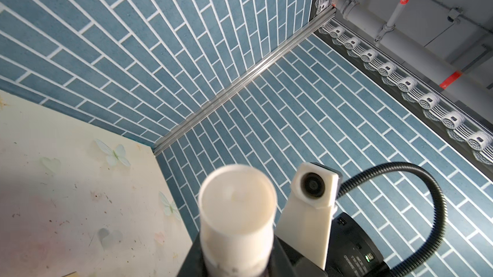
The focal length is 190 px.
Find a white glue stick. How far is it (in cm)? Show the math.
Position in the image: (238, 199)
Edges: (200, 222), (272, 222)
Apparent span = 272 - 200 = 72 px
Physical span ≈ 2.2 cm
Depth = focal length × physical span / apparent span = 190 × 2.2 / 72 = 5.8 cm
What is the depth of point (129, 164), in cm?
59.4
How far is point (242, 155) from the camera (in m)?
0.749
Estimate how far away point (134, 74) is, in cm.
54.2
